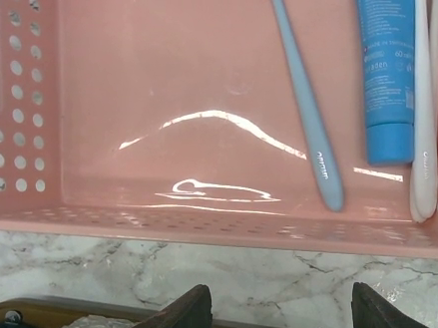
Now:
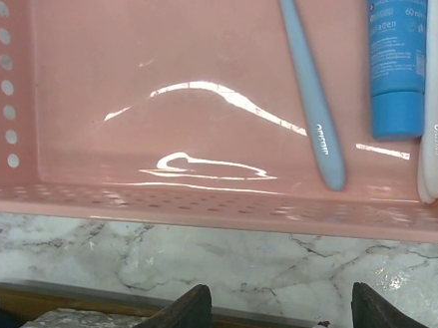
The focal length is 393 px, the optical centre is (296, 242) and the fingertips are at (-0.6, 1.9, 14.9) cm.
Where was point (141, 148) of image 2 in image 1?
[155, 173]
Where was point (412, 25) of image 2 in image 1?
[401, 65]
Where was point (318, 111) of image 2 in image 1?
[319, 139]
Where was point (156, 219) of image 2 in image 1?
[168, 238]
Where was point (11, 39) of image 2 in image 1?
[42, 77]
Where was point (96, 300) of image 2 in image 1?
[113, 314]
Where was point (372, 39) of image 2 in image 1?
[366, 77]
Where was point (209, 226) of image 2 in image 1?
[217, 244]
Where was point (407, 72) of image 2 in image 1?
[398, 106]
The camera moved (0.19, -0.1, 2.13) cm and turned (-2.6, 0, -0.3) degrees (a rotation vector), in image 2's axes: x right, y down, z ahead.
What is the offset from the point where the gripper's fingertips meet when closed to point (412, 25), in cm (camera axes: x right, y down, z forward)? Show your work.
In image 1: (401, 65)
Lens distortion: small
With the camera's turn undone = (401, 65) rotated by (2.6, 0, 0.3) degrees = (404, 44)
Shift in y = 44 - 25 = 19 px
Pixels from centre = 44 - 242 = -198 px
Depth = (focal length * move down - pixels from centre * move ahead) / shift = (393 * (-0.1) - (-198) * 2.13) / 19 = (-39.3 - (-421.74)) / 19 = 382.44 / 19 = 20.1 cm
Right of the camera ~ 6.1 cm
Down from the camera ~ -11.2 cm
Offset = (right, down, depth) - fingertips = (6.1, -11.2, 20.1) - (-0.6, 1.9, 14.9) = (6.7, -13.1, 5.2) cm
Would the fingertips close on that exact spot? no
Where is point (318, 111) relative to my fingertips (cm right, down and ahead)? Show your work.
In image 1: (319, 139)
Lens distortion: small
With the camera's turn undone = (319, 139) rotated by (2.6, 0, 0.3) degrees = (320, 120)
Shift in y = 120 - 111 = 9 px, too small to triangulate
Depth ~ 22.8 cm
Right of the camera = (x - centre x) * depth / focal length = (318 - 296) * 22.8 / 393 = 1.3 cm
Down from the camera = (y - centre y) * depth / focal length = (111 - 242) * 22.8 / 393 = -7.6 cm
Offset = (right, down, depth) - fingertips = (1.3, -7.6, 22.8) - (-0.6, 1.9, 14.9) = (1.9, -9.5, 7.9) cm
Would the fingertips close on that exact spot? no
